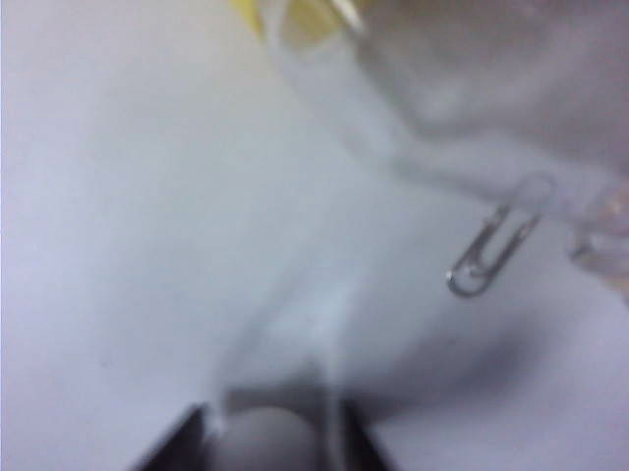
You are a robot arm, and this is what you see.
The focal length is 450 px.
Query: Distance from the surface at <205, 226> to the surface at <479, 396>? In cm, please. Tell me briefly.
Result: Between the surface at <479, 396> and the surface at <205, 226>, the distance is 7.5 cm.
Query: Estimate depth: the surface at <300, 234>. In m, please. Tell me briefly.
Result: The camera is separated from the surface at <300, 234> by 0.099 m.
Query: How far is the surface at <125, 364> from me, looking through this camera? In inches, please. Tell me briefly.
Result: In this image, the depth of the surface at <125, 364> is roughly 4.4 in.
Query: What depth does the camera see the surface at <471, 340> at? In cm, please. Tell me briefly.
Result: Relative to the camera, the surface at <471, 340> sits at a depth of 10.2 cm.
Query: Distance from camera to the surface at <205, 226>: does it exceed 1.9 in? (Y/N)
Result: Y
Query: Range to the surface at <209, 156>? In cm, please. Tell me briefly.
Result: The camera is separated from the surface at <209, 156> by 9.6 cm.
